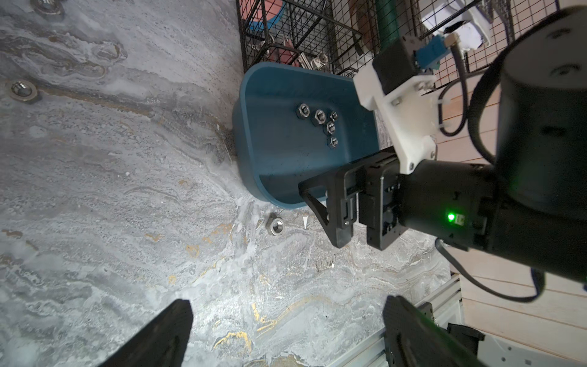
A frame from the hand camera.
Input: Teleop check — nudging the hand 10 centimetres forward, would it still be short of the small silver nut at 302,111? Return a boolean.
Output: true
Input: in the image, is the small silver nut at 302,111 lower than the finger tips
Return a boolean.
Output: false
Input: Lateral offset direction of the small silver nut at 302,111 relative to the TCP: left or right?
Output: right
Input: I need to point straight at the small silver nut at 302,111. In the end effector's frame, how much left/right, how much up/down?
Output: right 2.4 centimetres; up 4.1 centimetres
